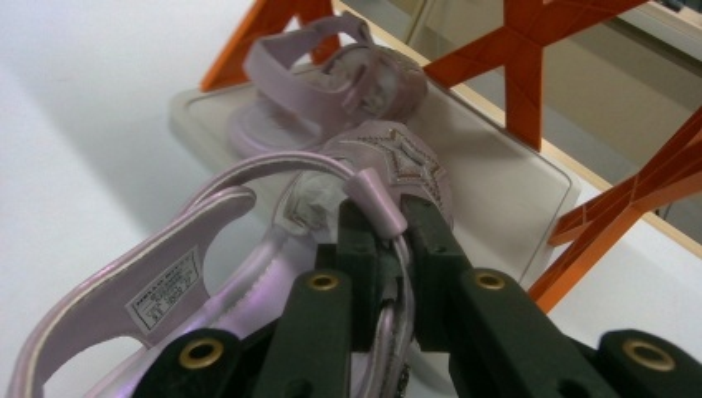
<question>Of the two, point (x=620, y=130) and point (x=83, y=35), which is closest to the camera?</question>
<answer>point (x=83, y=35)</answer>
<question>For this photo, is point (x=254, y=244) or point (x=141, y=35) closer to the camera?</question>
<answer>point (x=254, y=244)</answer>
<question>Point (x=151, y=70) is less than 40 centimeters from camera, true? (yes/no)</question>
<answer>yes</answer>
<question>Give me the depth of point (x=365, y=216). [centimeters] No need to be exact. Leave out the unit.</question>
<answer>10</answer>
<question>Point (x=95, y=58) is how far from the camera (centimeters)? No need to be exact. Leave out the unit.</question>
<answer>24</answer>
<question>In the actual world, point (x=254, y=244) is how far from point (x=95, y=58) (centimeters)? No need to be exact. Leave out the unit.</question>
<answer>18</answer>
